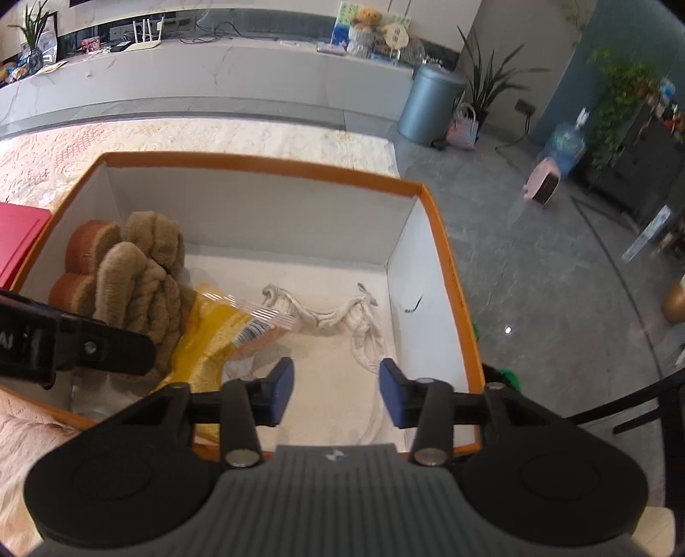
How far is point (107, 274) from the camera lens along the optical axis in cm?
16.0

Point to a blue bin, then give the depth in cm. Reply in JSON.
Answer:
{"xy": [428, 103], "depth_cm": 125.5}

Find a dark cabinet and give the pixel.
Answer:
(642, 172)

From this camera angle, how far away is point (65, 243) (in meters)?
0.173

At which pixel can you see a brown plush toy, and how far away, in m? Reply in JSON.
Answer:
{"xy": [141, 279], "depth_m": 0.188}

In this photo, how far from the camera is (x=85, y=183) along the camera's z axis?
7.39 inches

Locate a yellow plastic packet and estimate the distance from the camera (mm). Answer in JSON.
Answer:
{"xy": [210, 343], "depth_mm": 210}

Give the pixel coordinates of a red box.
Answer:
(17, 232)

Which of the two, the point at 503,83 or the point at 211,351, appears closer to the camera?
the point at 211,351

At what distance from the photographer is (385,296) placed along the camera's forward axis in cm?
31.3

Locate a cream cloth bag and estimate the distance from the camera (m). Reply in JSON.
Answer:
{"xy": [343, 317], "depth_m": 0.290}

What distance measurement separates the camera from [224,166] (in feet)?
0.755

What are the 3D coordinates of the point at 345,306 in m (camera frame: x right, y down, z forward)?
(0.007, 0.016, 0.290)

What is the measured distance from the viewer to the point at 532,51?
1.259 meters

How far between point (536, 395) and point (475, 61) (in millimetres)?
1699

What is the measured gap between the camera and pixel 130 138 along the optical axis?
400 mm

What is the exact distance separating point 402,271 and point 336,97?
4.850 feet

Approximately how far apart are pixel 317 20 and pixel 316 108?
545 millimetres

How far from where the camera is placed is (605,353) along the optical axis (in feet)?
3.015

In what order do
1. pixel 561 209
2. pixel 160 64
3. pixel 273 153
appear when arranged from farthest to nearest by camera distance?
pixel 561 209, pixel 160 64, pixel 273 153

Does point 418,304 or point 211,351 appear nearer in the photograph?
point 211,351

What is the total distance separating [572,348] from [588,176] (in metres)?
1.650

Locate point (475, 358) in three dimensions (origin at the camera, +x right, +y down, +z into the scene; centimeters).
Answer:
(7.9, 4.0, 17.0)
